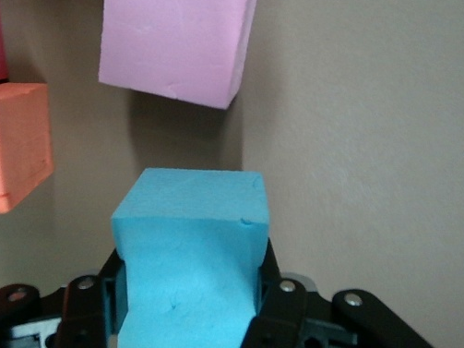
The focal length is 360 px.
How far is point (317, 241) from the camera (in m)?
0.231
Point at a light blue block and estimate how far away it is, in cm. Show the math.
Position in the image: (190, 227)
Opposite edges: (122, 258), (263, 258)
Size in pixels = 263 - 122 = 141 px
Actual size ~ 5.2 cm
Distance from the camera = focal length * actual size / size in pixels = 360 * 5.2 / 141 = 13.3 cm
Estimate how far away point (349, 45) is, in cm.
19.9
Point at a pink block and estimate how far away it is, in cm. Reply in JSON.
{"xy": [177, 16], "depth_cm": 14.9}
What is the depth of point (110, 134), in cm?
23.0
